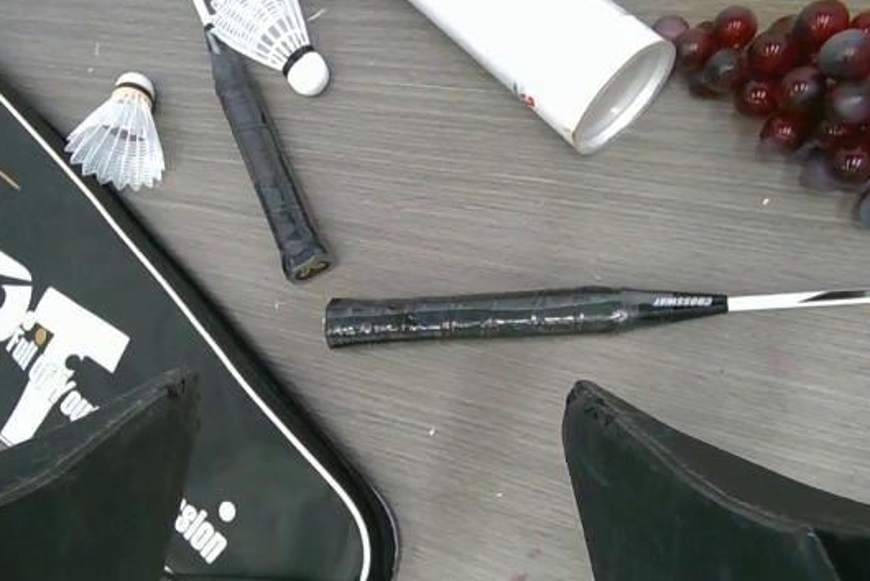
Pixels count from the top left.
Question: Can you tell me whether the long white tube near [563, 46] or the white shuttlecock near [257, 20] is farther from the gripper's fingertips?
A) the long white tube B) the white shuttlecock
Answer: B)

Question: Considering only horizontal position, should the black bag near [15, 283] be moved right or left to be centred in the frame?
A) right B) left
Answer: A)

Question: Does sliding the long white tube near [563, 46] across to the black bag near [15, 283] bring it closer to the camera or take it farther from the camera?
A) farther B) closer
Answer: A)

